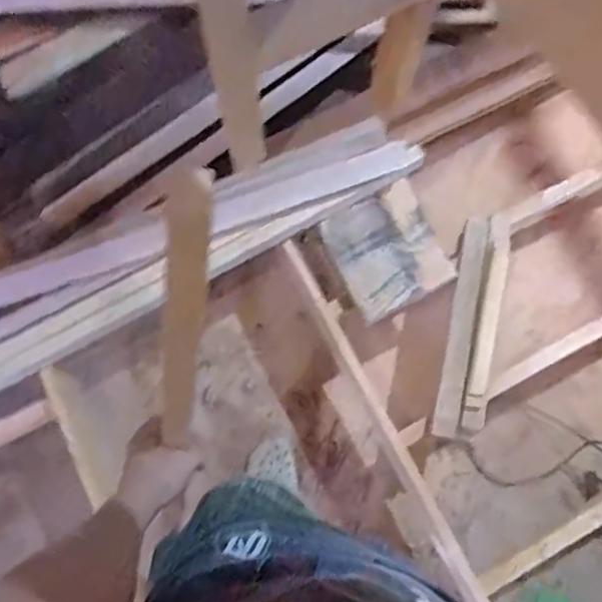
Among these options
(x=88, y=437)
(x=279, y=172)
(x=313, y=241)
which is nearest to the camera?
(x=279, y=172)

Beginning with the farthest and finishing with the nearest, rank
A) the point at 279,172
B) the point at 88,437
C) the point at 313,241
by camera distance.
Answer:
1. the point at 313,241
2. the point at 88,437
3. the point at 279,172

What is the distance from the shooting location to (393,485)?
4.491 feet

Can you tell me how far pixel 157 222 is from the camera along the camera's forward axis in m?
1.170

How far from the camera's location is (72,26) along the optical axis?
135.1 cm

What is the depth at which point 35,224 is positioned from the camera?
1.239 metres

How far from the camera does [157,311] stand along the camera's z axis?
4.231ft

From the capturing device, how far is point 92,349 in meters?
1.209

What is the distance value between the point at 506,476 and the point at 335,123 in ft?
2.941

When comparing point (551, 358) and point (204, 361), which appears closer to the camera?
point (551, 358)

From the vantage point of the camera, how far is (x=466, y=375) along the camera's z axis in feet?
3.795

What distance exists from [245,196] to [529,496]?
938 millimetres

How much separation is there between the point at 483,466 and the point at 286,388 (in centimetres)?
50.0

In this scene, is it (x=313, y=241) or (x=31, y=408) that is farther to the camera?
(x=313, y=241)

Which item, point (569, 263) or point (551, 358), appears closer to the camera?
point (551, 358)

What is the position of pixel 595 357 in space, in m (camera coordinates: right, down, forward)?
(0.741, 0.141, 1.457)

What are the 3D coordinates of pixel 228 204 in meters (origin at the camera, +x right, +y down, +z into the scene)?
(-0.141, -0.188, 1.131)

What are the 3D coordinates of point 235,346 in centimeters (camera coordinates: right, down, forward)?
(-16.0, 11.1, 142.4)

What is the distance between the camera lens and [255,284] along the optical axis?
1.430 metres

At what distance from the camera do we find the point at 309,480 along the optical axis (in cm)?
137.3

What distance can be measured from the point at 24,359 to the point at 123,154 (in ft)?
1.528

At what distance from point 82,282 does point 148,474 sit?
63.1 centimetres

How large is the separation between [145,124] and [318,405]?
2.480 ft
